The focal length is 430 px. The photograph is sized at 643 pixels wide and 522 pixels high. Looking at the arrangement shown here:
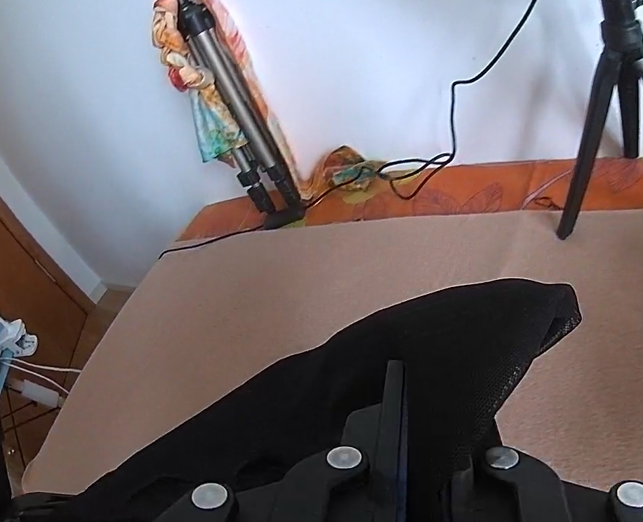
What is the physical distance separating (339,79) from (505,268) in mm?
284

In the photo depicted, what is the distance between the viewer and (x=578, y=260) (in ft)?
0.979

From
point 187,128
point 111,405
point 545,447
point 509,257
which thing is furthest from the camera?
point 187,128

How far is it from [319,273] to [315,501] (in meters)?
0.390

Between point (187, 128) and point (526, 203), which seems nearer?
point (526, 203)

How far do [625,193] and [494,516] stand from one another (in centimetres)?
36.9

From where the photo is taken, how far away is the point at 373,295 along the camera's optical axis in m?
0.390

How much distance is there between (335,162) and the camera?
546 millimetres

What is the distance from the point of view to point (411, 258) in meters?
0.400

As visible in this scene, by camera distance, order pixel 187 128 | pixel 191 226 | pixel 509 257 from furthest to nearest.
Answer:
pixel 191 226 > pixel 187 128 > pixel 509 257

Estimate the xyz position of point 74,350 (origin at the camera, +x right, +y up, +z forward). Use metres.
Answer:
(-1.051, -0.360, 1.570)

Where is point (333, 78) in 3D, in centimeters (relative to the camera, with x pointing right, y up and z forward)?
(0.7, 20.8, 46.7)

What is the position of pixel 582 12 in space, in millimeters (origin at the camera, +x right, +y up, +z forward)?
(212, 218, 275)

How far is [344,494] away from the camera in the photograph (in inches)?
2.91

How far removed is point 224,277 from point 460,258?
12.31 inches

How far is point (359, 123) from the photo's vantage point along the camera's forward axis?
0.500 m

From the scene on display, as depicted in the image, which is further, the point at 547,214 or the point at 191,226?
the point at 191,226

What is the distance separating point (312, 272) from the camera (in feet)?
1.519

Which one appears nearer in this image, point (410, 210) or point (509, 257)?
point (509, 257)

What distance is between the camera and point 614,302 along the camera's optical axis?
0.840ft

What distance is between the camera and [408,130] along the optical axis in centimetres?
47.3

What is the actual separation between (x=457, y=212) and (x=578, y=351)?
0.205m

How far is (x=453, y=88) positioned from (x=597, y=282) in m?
0.246
